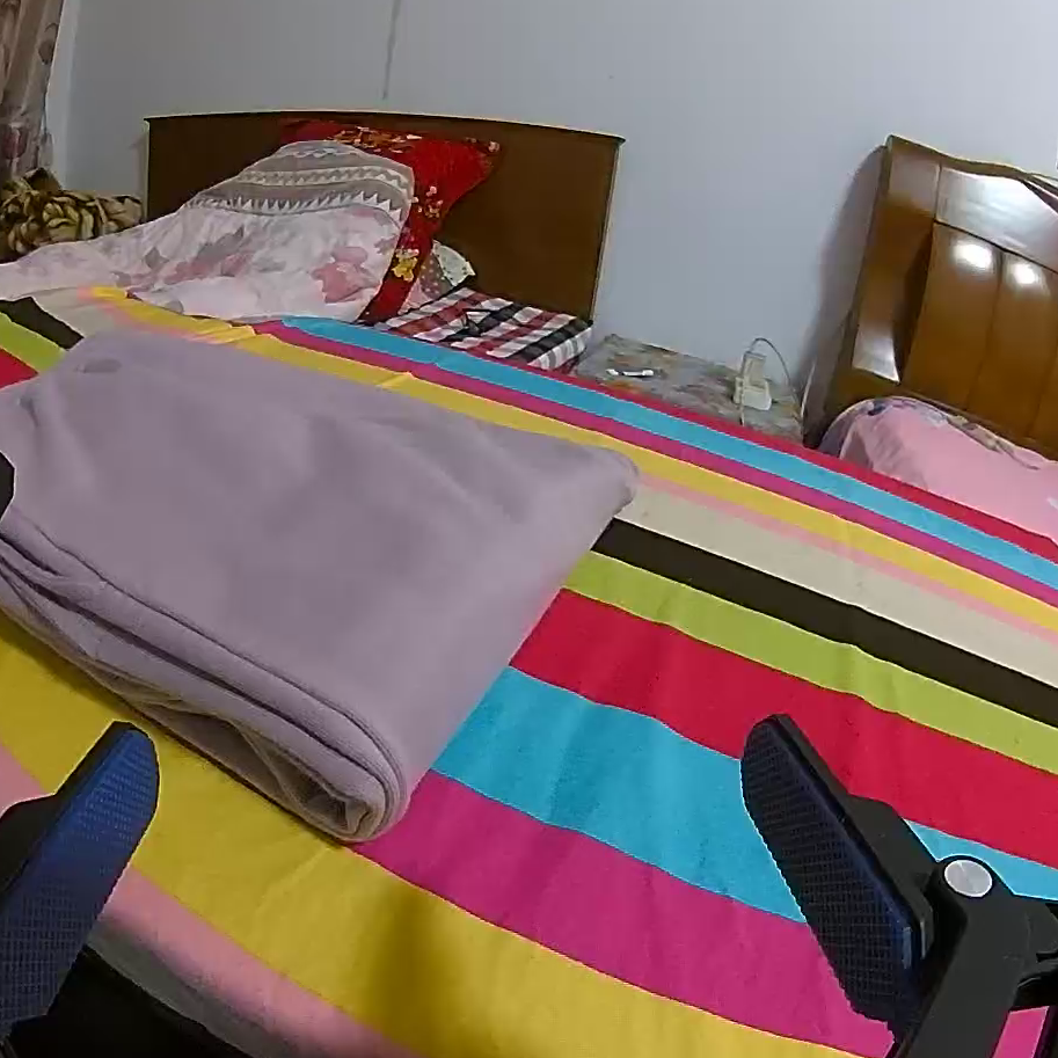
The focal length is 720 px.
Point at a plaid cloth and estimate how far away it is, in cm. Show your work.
Location: (469, 320)
Endpoints: (422, 307), (585, 348)
Size in pixels = sqrt((585 - 422)**2 + (348 - 307)**2) = 168 px
Actual size ~ 37.8 cm
Depth = focal length * actual size / size in pixels = 720 * 37.8 / 168 = 162.0 cm
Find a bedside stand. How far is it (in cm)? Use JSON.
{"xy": [630, 367], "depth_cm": 149.5}
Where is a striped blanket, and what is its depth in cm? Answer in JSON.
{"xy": [566, 984], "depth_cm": 16.9}
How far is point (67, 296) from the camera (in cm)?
66.7
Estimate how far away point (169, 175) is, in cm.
198.7
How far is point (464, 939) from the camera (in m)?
0.180
